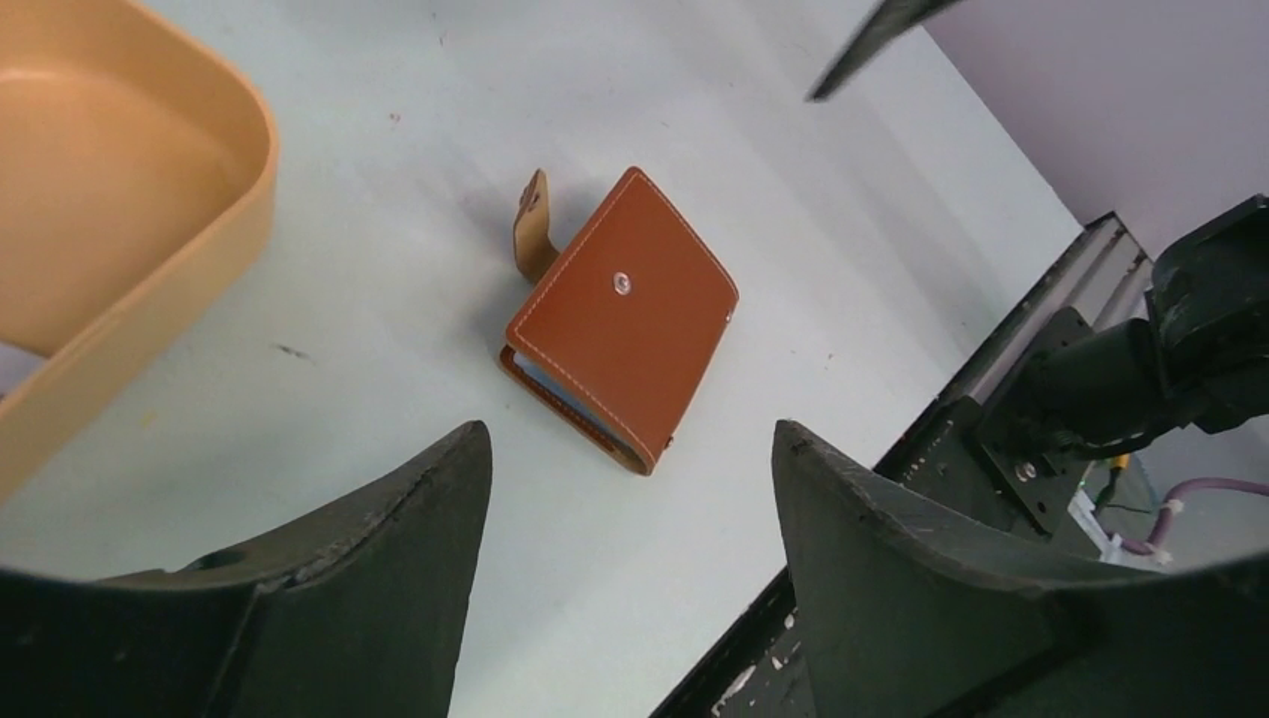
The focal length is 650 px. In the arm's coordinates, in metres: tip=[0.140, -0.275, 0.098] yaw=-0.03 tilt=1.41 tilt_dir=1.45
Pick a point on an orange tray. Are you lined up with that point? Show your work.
Orange tray: at (138, 135)
Where the gripper would land if lowered vertically: (505, 528)
Gap right in the picture: about -0.139 m
Gap up in the picture: about 0.112 m
Picture right, in the arm's axes = (cos(yaw), sin(yaw)) = (cos(-0.03), sin(-0.03)) = (1.000, -0.030)
Picture up, in the arm's axes = (-sin(yaw), cos(yaw)) = (0.030, 1.000)
Move = gap right * picture right + gap up * picture up = -0.139 * (1.000, -0.030) + 0.112 * (0.030, 1.000) = (-0.136, 0.116) m
Goal = tip + move = (0.140, -0.275) + (-0.136, 0.116) = (0.004, -0.159) m
Length of the move = sqrt((-0.136)^2 + 0.116^2) = 0.179 m
Lined up (within 0.02 m)? 0.179 >= 0.02, so no
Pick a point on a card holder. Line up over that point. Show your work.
Card holder: at (614, 329)
Where the gripper would land if lowered vertically: (505, 528)
Gap right in the picture: about 0.027 m
Gap up in the picture: about 0.071 m
Picture right, in the arm's axes = (cos(yaw), sin(yaw)) = (cos(-0.03), sin(-0.03)) = (1.000, -0.030)
Picture up, in the arm's axes = (-sin(yaw), cos(yaw)) = (0.030, 1.000)
Move = gap right * picture right + gap up * picture up = 0.027 * (1.000, -0.030) + 0.071 * (0.030, 1.000) = (0.029, 0.070) m
Goal = tip + move = (0.140, -0.275) + (0.029, 0.070) = (0.169, -0.205) m
Length of the move = sqrt(0.029^2 + 0.070^2) = 0.076 m
Lined up already (within 0.02 m)? 0.076 >= 0.02, so no
